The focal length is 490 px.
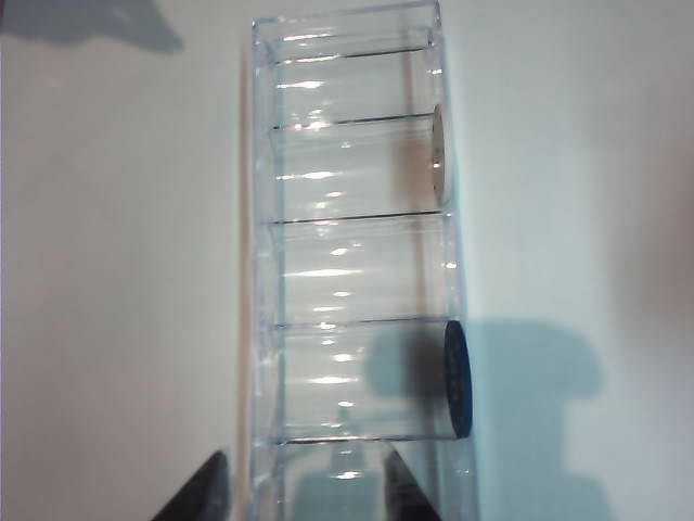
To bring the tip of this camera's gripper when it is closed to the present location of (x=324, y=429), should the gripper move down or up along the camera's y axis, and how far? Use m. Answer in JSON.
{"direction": "down", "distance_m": 0.028}

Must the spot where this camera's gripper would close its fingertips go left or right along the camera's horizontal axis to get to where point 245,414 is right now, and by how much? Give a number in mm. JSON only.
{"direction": "left", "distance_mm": 33}

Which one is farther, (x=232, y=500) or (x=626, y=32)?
(x=626, y=32)

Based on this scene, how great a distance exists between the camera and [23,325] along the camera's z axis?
209mm

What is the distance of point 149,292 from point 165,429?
55 millimetres

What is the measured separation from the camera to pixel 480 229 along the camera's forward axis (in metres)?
0.197

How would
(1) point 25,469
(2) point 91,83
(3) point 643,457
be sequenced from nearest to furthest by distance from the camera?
(3) point 643,457, (1) point 25,469, (2) point 91,83

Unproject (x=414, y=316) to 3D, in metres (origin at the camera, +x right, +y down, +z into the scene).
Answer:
(0.024, 0.022, 0.192)

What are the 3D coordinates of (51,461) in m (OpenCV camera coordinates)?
(-0.120, 0.081, 0.196)

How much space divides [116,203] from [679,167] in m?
0.232

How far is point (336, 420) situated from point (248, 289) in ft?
0.206

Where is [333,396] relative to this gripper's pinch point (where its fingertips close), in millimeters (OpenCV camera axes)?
(1, 16, 94)

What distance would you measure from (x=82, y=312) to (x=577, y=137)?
8.50 inches

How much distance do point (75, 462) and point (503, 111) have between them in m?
0.223

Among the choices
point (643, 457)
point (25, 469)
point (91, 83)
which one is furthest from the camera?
point (91, 83)

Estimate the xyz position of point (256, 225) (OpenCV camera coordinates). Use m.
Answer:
(-0.041, -0.014, 0.207)

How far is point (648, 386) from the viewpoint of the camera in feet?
0.590

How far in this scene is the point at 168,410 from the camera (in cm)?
19.6

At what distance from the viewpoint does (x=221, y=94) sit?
22.1 cm

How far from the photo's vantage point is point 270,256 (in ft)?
0.667

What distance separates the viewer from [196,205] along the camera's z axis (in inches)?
8.33

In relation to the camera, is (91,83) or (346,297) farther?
(91,83)

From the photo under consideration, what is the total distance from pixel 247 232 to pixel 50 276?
0.087m

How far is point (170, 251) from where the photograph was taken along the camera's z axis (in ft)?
0.685

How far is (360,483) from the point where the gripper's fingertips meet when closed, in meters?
0.099

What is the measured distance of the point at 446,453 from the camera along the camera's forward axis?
0.597 feet

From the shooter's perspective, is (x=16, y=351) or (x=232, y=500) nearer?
(x=232, y=500)
